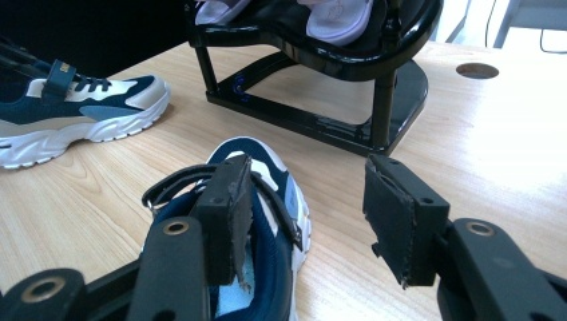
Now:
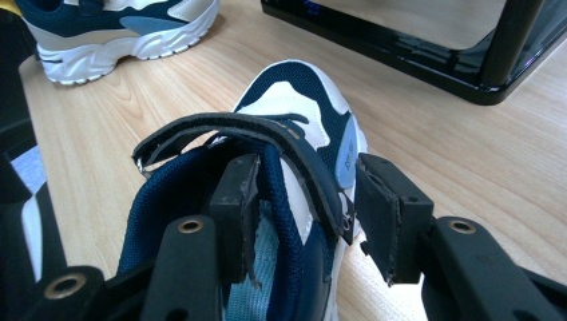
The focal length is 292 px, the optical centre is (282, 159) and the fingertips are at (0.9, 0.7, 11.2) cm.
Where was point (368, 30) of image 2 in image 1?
[294, 113]
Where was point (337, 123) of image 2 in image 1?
[281, 177]
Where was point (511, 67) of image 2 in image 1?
[387, 134]
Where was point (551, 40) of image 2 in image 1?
[410, 116]
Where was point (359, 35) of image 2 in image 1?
[287, 117]
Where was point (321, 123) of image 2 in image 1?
[270, 177]
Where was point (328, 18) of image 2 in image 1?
[262, 105]
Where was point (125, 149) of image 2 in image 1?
[85, 221]
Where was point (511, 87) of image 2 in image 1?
[391, 147]
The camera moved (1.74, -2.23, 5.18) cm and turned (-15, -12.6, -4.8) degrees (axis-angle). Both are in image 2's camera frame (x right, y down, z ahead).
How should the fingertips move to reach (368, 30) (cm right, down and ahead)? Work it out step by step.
Match in image 1: (294, 113)
Lens distortion: small
Corrected for the turn = (294, 113) rotated by (15, 12.6, 4.8) degrees = (372, 30)
Shift in x = 372 − 368 = 4 px, too small to triangulate
Estimated depth ≈ 25.5 cm
Right of the camera ≈ 7.6 cm
Down from the camera ≈ -11.4 cm
Offset = (right, down, depth) − fingertips = (7.6, -11.4, 25.5) − (0.9, 0.7, 11.2) = (6.7, -12.1, 14.3) cm
Is that point where the fingertips would close? no
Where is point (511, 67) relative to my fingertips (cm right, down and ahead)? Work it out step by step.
Match in image 1: (387, 134)
Lens distortion: small
Corrected for the turn = (387, 134) rotated by (15, 12.6, 4.8) degrees = (482, 59)
Shift in x = 482 − 511 = -29 px
Pixels from centre = 482 − 282 = 200 px
Depth = (focal length × move right − pixels from centre × move ahead) ÷ shift = (292 × 1.74 − 200 × 5.18) ÷ (-29) = (508.08 − 1036) ÷ (-29) = -527.92 ÷ (-29) = 18.2 cm
Right of the camera ≈ 14.4 cm
Down from the camera ≈ -5.9 cm
Offset = (right, down, depth) − fingertips = (14.4, -5.9, 18.2) − (0.9, 0.7, 11.2) = (13.5, -6.6, 7.0) cm
Is that point where the fingertips would close? no
